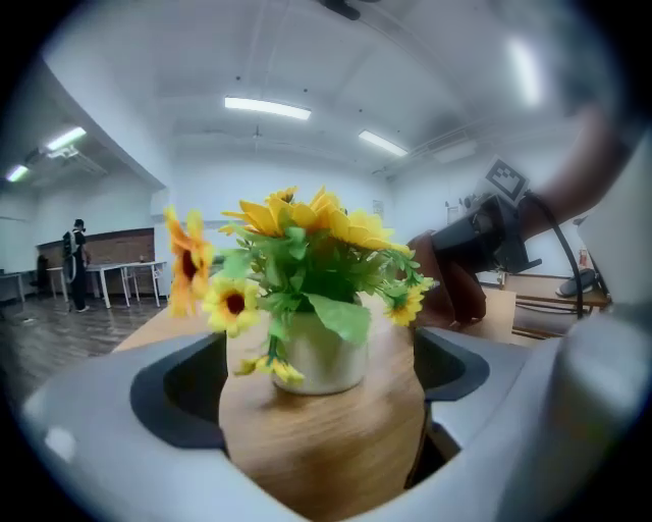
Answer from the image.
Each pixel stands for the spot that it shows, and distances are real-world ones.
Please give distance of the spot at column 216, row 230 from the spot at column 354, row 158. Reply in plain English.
The distance is about 3.49 m.
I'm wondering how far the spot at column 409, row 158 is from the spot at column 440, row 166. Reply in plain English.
That's roughly 0.85 m.
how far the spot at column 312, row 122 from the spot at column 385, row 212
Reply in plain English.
That's roughly 3.14 m.
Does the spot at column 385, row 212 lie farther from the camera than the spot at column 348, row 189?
Yes
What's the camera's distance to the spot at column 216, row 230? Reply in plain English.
Close to 2.60 m.
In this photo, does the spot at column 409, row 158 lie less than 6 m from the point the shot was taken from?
Yes
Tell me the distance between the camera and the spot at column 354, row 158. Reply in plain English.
The depth is 3.37 m.
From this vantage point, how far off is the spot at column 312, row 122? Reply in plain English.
Around 2.36 m.
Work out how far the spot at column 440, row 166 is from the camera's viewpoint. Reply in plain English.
3.00 m, roughly.
